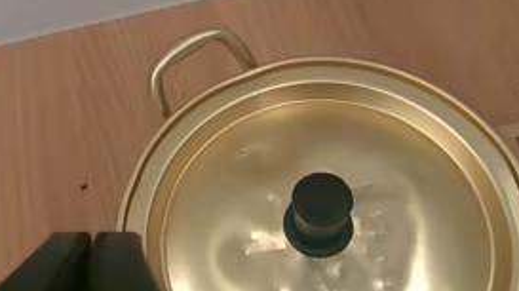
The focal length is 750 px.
how wide is the black knob, more than 5 cm? nope
